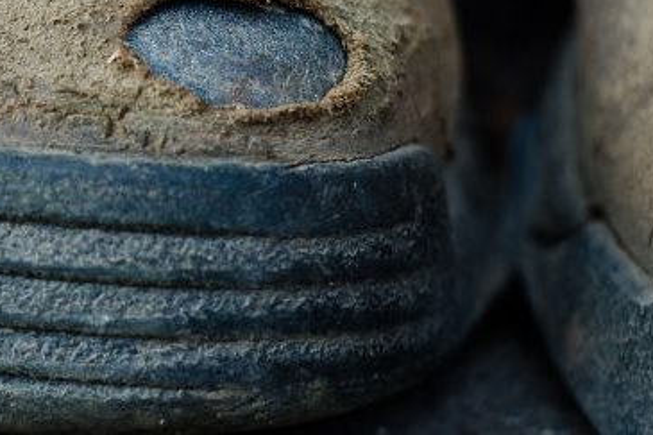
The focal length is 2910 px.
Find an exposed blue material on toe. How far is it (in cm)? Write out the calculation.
Location: (240, 52)
Opposite edges: (127, 34), (346, 67)
Apparent size = sqrt((346 - 127)^2 + (67 - 34)^2) = 221 px
Real size ≈ 2.7 cm
Distance = focal length * real size / apparent size = 2910 * 2.7 / 221 = 35.6 cm
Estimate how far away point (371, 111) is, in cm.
35.8
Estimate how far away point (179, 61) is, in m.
0.354
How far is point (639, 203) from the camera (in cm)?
36.5
